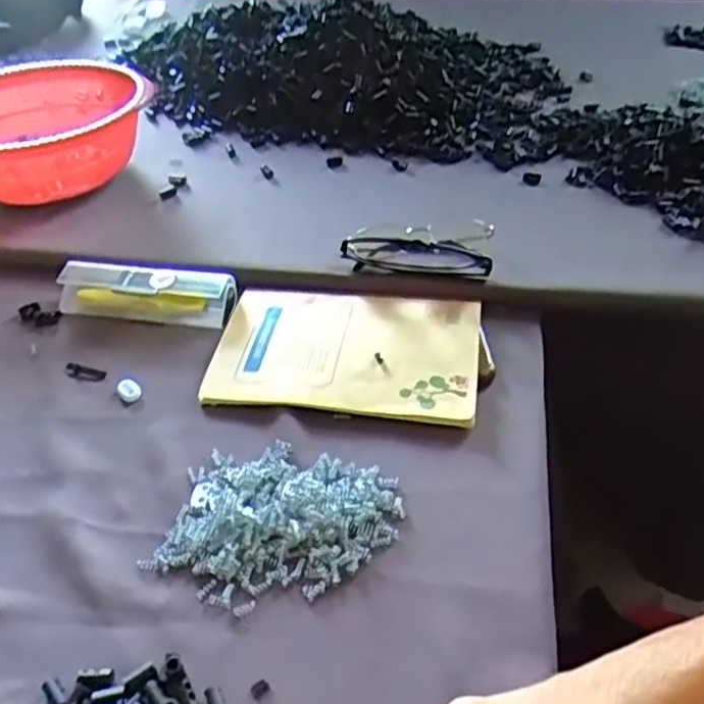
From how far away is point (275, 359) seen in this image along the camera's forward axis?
0.561 metres

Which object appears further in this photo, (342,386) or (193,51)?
(193,51)

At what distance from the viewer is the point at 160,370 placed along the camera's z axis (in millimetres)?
582

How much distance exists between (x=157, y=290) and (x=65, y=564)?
24.8cm

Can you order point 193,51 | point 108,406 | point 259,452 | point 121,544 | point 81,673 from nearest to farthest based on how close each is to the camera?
point 81,673 < point 121,544 < point 259,452 < point 108,406 < point 193,51

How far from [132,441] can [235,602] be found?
0.542ft

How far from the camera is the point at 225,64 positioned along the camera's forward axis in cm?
91.8

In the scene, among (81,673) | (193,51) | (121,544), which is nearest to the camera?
(81,673)

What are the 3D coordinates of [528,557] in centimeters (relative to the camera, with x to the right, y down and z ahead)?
(10.8, 12.6, 43.6)

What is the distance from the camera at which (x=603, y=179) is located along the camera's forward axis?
29.11 inches

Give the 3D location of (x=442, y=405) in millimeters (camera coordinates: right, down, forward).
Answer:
(66, 39, 517)

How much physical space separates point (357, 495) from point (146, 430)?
0.175 m

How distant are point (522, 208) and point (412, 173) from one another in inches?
5.10

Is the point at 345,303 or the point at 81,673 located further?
the point at 345,303

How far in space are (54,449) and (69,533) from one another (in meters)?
0.082

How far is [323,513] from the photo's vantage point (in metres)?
0.447

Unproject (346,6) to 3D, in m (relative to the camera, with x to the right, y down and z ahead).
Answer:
(-0.007, -0.449, 0.921)

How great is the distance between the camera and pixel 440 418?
1.680 ft

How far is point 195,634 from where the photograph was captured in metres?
0.401

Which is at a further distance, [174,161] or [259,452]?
[174,161]

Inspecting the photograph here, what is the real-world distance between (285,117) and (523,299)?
427 mm

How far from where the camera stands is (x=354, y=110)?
0.848 meters

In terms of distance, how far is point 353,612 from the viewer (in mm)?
414
